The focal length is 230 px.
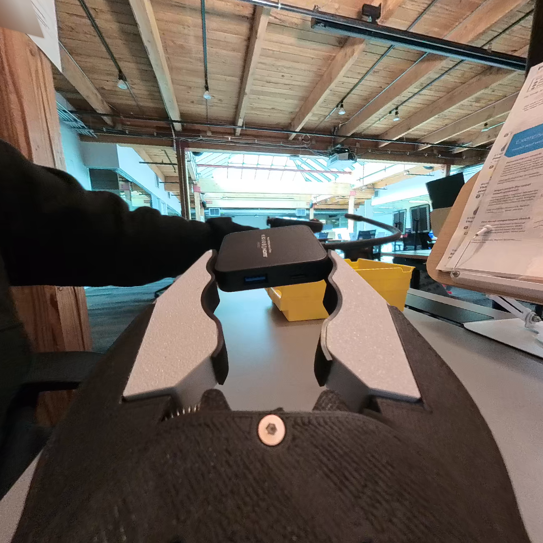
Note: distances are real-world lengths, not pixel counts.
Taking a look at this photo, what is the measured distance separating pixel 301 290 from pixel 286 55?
163.21 inches

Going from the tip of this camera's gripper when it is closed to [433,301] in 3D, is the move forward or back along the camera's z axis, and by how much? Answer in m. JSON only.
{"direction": "forward", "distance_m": 0.437}

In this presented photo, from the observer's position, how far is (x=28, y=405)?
319 mm

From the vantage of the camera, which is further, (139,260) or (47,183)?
(139,260)

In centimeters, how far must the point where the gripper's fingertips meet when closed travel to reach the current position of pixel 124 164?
616.2

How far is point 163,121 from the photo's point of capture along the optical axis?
4260mm

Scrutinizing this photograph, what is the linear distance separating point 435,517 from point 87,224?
0.466 m

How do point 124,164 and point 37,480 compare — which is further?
point 124,164

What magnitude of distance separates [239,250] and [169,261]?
36.9cm

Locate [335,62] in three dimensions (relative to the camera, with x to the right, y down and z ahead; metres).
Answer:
(0.921, -3.013, 3.291)

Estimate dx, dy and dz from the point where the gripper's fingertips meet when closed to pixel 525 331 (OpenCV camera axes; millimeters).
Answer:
(435, 117, 238)

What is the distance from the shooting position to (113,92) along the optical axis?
3.884m

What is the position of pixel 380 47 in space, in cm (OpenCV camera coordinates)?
(148.9, -305.7, 310.4)

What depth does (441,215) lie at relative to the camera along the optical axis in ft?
5.935

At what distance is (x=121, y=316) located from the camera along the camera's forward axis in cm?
270.1

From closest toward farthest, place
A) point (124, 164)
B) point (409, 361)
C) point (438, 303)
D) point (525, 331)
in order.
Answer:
point (409, 361) → point (525, 331) → point (438, 303) → point (124, 164)

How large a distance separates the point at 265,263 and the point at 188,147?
5.761 m

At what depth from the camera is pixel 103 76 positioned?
3.525m

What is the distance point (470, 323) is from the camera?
0.426 m

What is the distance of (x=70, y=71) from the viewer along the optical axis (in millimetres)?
3165

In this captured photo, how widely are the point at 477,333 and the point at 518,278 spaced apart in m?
0.133

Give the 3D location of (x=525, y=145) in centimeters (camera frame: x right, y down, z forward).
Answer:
(41.4, -20.5, 37.0)

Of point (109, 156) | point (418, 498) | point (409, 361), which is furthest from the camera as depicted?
point (109, 156)

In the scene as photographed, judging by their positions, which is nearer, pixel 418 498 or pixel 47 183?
pixel 418 498

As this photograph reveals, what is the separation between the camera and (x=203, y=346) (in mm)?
72

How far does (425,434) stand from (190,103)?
17.993ft

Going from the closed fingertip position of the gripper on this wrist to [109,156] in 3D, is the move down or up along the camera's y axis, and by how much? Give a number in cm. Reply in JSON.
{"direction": "up", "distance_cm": 231.7}
